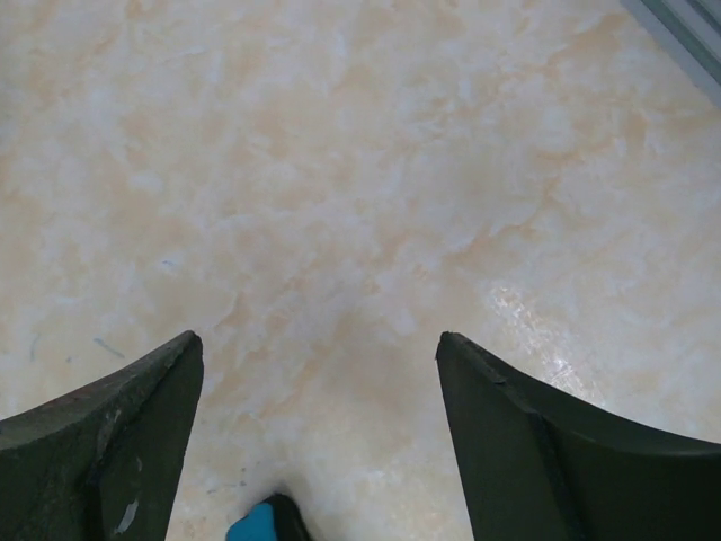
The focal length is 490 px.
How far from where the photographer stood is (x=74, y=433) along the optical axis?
0.072 metres

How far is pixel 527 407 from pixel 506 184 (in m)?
0.216

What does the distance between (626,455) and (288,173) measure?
10.55 inches

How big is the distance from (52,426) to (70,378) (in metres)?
0.271

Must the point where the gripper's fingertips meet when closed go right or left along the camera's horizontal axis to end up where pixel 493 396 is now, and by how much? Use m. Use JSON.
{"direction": "right", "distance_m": 0.039}

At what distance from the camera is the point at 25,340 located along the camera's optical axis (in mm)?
310

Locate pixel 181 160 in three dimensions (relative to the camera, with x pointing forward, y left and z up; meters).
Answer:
(0.312, 0.117, 0.072)

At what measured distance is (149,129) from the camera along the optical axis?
1.043 feet

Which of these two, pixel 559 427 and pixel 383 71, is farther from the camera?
pixel 383 71

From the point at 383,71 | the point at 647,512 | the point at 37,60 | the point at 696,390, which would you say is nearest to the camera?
the point at 647,512

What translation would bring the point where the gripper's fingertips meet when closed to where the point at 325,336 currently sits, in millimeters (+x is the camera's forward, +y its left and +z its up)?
(138, 10, -17)

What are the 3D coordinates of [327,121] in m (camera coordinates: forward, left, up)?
(0.303, 0.021, 0.093)

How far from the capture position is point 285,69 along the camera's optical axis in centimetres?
31.1

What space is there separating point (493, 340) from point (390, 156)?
0.405 feet

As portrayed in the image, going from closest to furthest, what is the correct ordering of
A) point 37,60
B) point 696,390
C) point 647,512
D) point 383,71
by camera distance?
1. point 647,512
2. point 696,390
3. point 383,71
4. point 37,60

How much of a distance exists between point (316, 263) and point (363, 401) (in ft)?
0.281

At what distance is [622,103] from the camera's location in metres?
0.281

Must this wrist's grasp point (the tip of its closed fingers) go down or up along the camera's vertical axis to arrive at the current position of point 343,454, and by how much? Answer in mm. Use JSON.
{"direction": "down", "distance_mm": 84}

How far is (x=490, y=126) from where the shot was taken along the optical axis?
0.950ft

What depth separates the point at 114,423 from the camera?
8.4cm

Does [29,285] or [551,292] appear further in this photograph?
[29,285]

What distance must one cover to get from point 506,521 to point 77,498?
7.7 cm

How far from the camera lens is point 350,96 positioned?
0.303 metres

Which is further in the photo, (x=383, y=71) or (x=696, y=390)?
(x=383, y=71)

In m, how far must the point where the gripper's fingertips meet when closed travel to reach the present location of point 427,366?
0.142

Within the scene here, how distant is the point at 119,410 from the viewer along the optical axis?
0.086 metres

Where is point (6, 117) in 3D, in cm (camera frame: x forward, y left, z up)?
(33.3, 25.3, 10.9)
